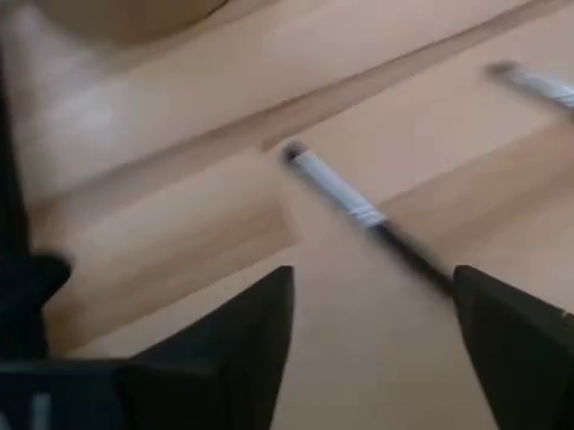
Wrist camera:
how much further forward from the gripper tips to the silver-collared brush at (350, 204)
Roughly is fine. 4 centimetres.
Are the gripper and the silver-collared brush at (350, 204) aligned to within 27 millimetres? Yes.
